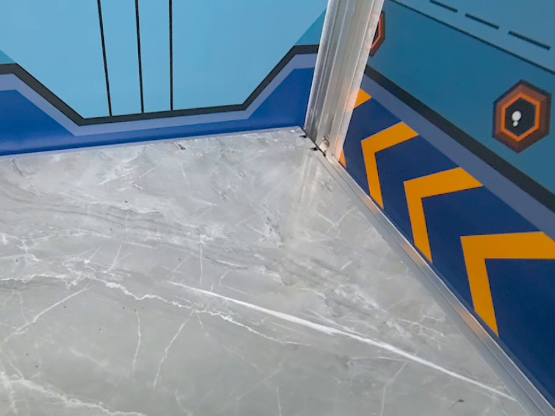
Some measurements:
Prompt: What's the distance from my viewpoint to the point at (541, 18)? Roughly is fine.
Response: I'd estimate 13 inches.

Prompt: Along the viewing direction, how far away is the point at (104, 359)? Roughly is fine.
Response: Estimated at 10 inches.

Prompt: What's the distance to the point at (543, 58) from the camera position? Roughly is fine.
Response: Maybe 13 inches.

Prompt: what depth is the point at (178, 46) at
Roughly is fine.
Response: Somewhere near 18 inches.

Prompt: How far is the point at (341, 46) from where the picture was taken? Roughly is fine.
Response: Somewhere near 20 inches.

